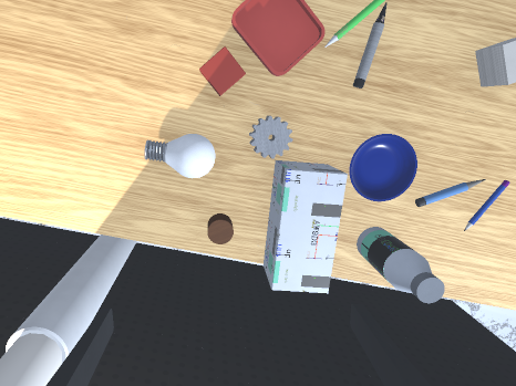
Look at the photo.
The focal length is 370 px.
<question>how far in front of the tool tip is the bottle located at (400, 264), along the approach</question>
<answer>roughly 259 mm</answer>
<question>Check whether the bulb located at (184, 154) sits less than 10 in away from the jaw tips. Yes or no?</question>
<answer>no</answer>
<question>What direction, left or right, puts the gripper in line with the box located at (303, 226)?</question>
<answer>right</answer>
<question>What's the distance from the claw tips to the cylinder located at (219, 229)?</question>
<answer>roughly 339 mm</answer>
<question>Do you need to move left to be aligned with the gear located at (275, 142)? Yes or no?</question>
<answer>no</answer>
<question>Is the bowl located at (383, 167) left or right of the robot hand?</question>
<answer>right</answer>
